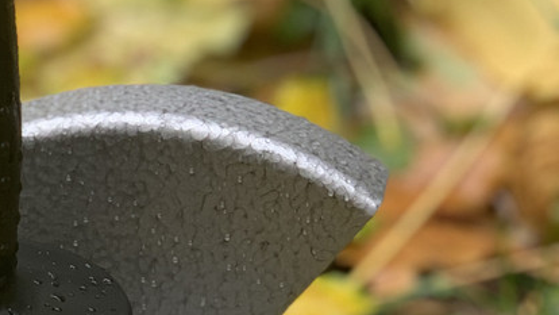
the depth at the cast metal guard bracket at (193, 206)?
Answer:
18.4 inches
